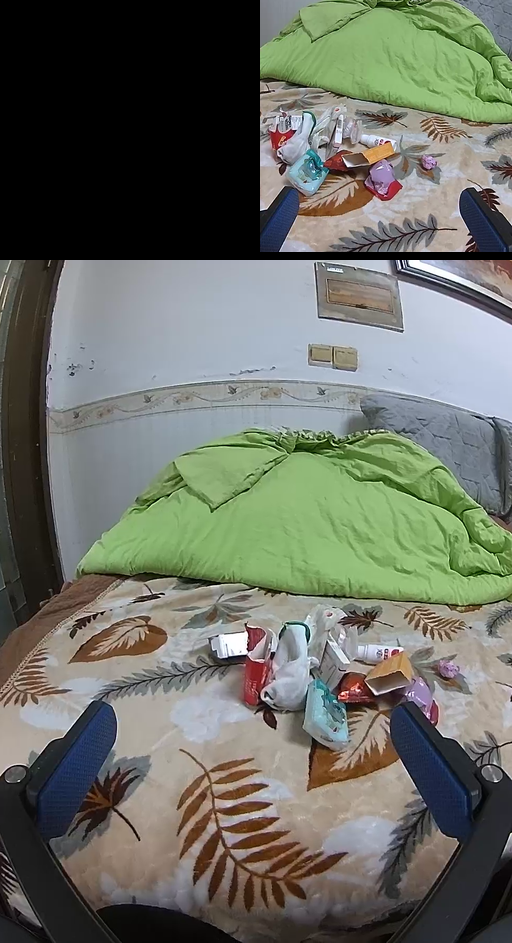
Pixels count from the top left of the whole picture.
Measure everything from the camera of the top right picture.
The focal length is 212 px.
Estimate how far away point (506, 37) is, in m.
0.809
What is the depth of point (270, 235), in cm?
7.6
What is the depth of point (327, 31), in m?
0.720
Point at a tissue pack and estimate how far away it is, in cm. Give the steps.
Position in the image: (309, 172)
Edge pixels: (296, 161), (320, 185)
Apparent size = √((320 - 296)² + (185 - 161)²) = 34 px
Real size ≈ 5.6 cm
Distance = focal length × real size / apparent size = 212 × 5.6 / 34 = 34.9 cm
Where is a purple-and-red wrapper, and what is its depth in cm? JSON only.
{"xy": [383, 179], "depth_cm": 34.8}
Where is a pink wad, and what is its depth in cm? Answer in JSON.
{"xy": [430, 163], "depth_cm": 42.0}
